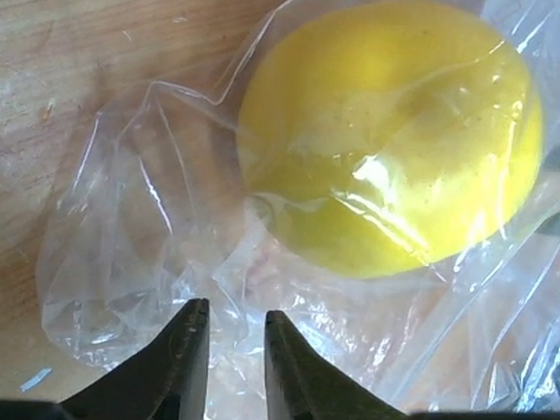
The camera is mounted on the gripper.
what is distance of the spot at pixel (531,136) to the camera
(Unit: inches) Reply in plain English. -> The depth of the spot at pixel (531,136) is 5.4 inches.
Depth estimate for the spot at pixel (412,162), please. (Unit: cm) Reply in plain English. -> From the viewpoint of this photo, the spot at pixel (412,162) is 12.4 centimeters away.
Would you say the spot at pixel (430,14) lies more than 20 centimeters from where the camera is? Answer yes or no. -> no
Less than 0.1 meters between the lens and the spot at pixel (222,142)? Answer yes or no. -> no
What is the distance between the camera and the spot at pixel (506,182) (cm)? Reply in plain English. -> From the lens, the spot at pixel (506,182) is about 13.5 centimeters away.
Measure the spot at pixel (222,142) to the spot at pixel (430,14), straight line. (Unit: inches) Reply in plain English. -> The distance from the spot at pixel (222,142) to the spot at pixel (430,14) is 2.5 inches.
